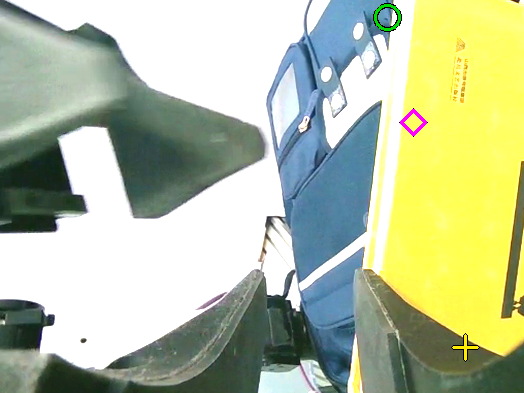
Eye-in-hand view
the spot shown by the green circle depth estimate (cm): 37.6
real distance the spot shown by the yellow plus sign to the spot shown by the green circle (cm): 35.8
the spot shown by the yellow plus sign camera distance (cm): 7.4
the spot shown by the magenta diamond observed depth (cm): 14.2
